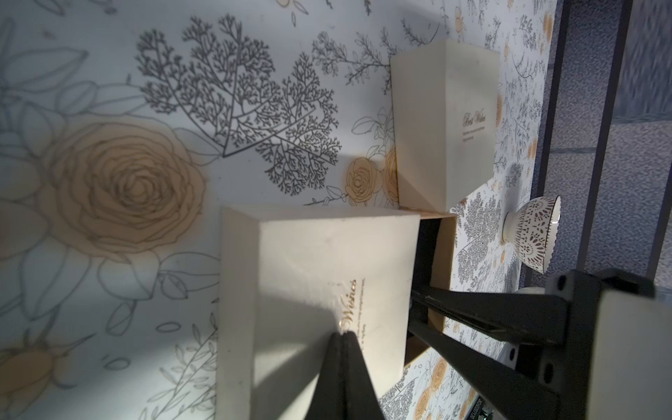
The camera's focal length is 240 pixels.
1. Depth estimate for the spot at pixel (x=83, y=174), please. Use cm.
6.8 cm.
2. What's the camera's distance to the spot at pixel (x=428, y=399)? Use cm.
26.6 cm.
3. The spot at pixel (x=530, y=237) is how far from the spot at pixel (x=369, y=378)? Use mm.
380 mm.
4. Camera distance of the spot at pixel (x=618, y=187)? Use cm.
46.2 cm.
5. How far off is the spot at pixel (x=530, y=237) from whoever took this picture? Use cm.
34.1 cm.
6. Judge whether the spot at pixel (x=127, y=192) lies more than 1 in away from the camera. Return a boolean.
True
